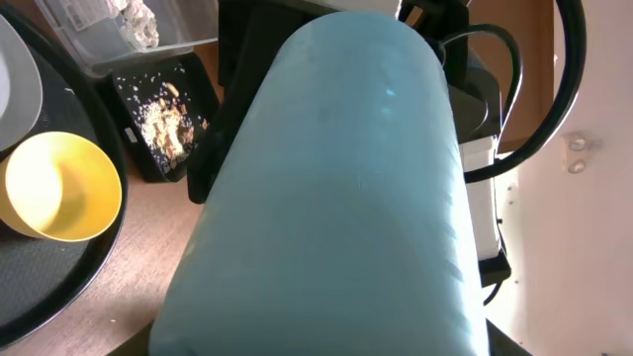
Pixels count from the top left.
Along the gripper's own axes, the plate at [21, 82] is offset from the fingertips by 32.6 cm left, 1.3 cm up and 28.9 cm forward.
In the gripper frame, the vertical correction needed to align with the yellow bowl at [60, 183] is 9.7 cm down.
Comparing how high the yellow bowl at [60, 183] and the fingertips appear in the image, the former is higher.
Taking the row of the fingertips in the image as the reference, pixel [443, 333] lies below it.
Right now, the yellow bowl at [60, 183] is 41.2 cm from the gripper tips.
